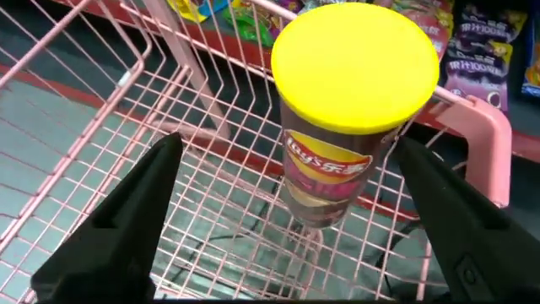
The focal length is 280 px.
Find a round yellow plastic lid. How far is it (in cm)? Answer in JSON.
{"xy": [355, 59], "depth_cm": 11.4}
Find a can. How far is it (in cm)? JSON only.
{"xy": [338, 66], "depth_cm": 11.3}
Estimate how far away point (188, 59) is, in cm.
37.7
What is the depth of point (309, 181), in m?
0.17
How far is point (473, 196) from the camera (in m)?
0.09
